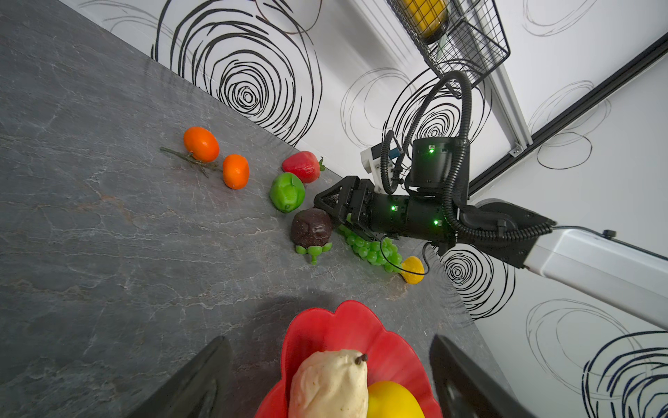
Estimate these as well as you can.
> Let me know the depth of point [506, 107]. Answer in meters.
0.631 m
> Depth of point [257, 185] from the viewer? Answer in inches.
14.6 in
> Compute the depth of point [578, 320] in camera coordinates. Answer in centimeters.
58.1 cm
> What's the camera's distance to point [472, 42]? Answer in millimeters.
494 mm
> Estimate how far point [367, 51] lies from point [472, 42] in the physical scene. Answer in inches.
8.8 in
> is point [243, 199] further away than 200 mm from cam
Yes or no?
yes
